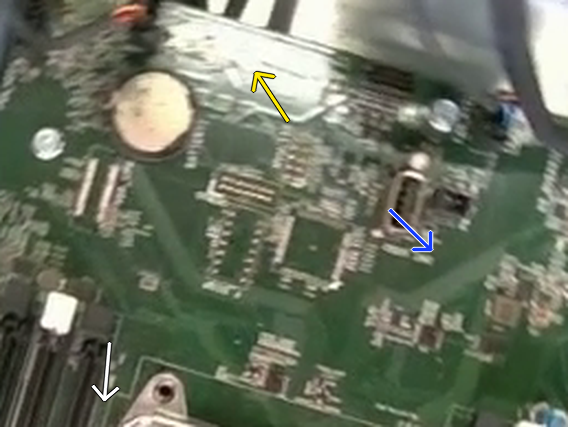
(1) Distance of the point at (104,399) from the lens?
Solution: The camera is 213 mm from the point at (104,399).
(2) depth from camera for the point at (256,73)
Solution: The camera is 229 mm from the point at (256,73).
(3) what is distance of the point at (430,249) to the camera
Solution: The camera is 229 mm from the point at (430,249).
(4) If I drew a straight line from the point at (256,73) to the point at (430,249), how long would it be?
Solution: It's about 63 mm.
